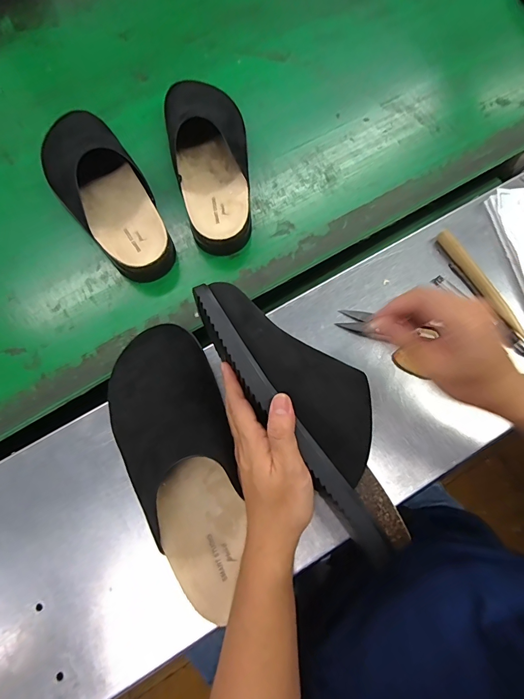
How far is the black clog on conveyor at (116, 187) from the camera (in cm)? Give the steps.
Opposite edges: (54, 122), (166, 274)
Actual size ≈ 24.6 cm
Size in pixels = √((166 − 54)² + (274 − 122)²) = 189 px
Focal length ≈ 370 px
Distance = focal length × actual size / size in pixels = 370 × 24.6 / 189 = 48.2 cm
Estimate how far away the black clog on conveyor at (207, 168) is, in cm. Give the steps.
Opposite edges: (198, 81), (223, 255)
Actual size ≈ 23.2 cm
Size in pixels = √((223 − 198)² + (255 − 81)²) = 176 px
Distance = focal length × actual size / size in pixels = 370 × 23.2 / 176 = 48.8 cm
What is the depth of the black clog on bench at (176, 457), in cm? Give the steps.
Opposite edges: (133, 339), (227, 621)
Actual size ≈ 28.0 cm
Size in pixels = √((227 − 133)² + (621 − 339)²) = 297 px
Distance = focal length × actual size / size in pixels = 370 × 28.0 / 297 = 34.9 cm
